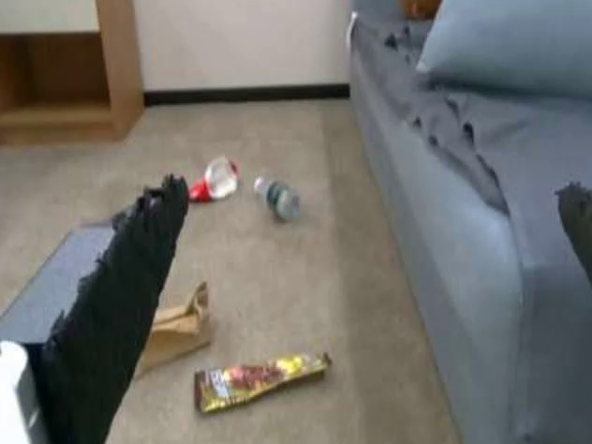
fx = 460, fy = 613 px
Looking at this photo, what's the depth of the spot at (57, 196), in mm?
Approximately 1278 mm
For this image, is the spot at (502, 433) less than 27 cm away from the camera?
No
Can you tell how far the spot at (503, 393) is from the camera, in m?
Approximately 0.431 m
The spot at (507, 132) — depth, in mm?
Approximately 572 mm
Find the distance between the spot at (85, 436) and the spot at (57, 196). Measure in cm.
Approximately 134.4 cm
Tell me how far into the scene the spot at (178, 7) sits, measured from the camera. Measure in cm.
Approximately 176.0 cm
